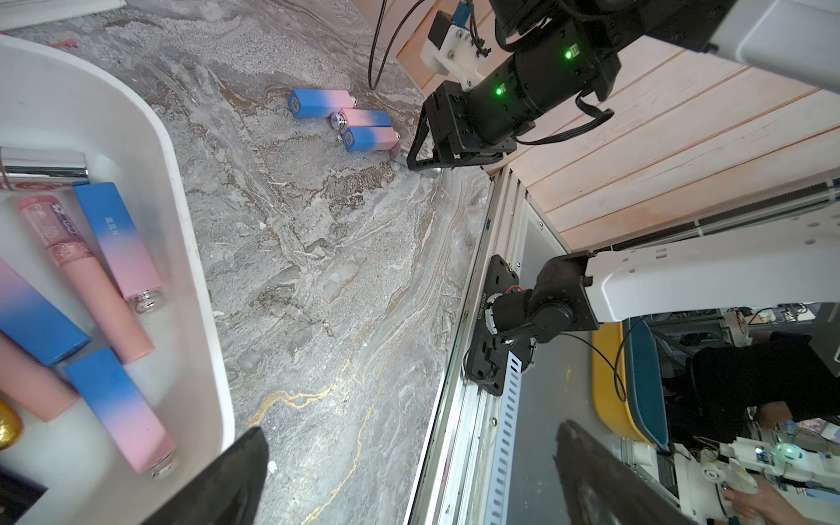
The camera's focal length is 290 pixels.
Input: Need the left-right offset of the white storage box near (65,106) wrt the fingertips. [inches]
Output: Left: 7.9 inches
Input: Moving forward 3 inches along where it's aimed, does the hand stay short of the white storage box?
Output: Yep
